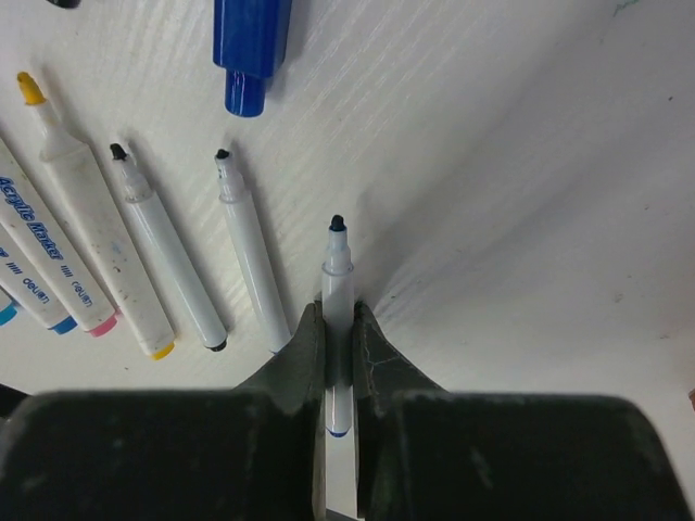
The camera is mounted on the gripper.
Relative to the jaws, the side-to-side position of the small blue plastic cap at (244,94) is 0.8 in left.
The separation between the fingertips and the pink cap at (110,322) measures 3.7 in.
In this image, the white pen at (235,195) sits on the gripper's left.
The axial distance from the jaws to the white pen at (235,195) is 0.2 in.
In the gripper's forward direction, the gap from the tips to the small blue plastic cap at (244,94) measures 0.2 in.
